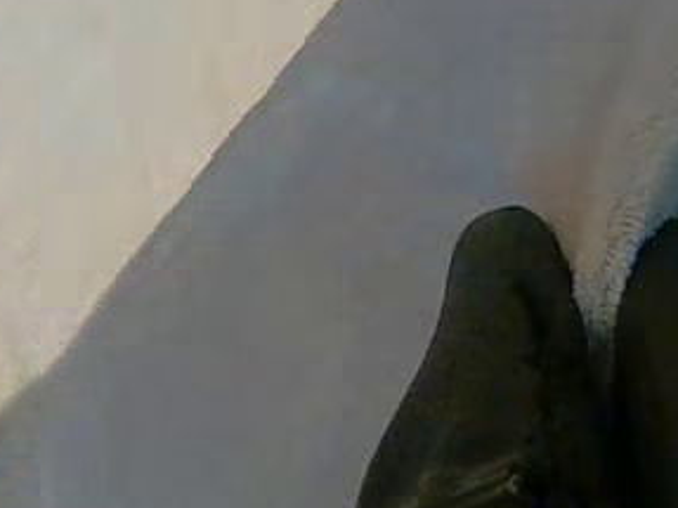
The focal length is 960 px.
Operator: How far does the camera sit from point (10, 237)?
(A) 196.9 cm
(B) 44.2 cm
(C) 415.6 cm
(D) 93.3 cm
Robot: B
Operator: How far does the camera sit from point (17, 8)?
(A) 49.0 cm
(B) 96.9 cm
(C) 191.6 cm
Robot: A
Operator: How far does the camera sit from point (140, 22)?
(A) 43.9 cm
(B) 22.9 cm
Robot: A
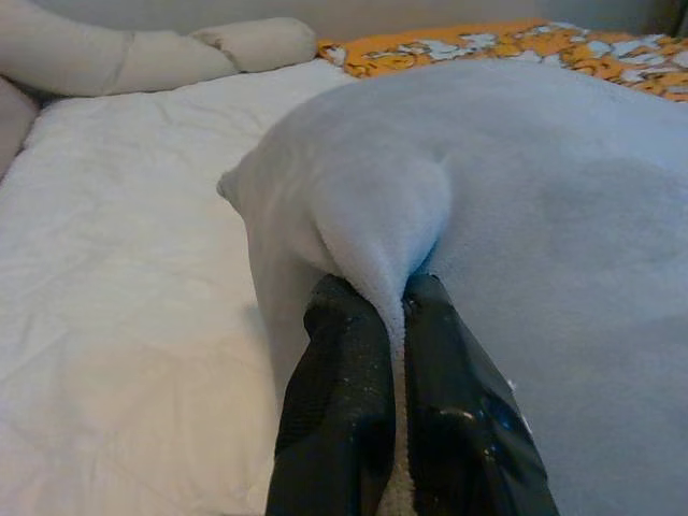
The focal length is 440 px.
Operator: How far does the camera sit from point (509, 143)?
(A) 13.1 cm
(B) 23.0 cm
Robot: A
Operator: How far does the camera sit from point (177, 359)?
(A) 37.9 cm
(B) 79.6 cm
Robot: A
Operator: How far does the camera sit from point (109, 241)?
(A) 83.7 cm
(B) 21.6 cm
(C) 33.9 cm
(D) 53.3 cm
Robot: D
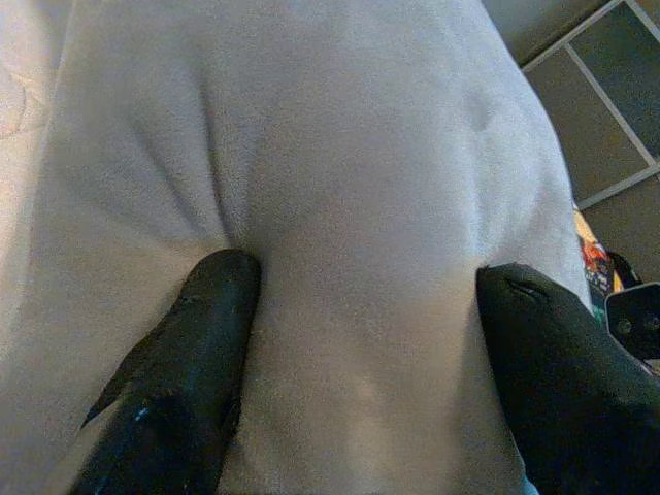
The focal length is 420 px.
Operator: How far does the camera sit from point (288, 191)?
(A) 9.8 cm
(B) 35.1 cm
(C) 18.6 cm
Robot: A
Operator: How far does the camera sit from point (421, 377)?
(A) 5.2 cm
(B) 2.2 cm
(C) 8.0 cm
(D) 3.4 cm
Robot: C
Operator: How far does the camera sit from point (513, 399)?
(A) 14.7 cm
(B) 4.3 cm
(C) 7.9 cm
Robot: C
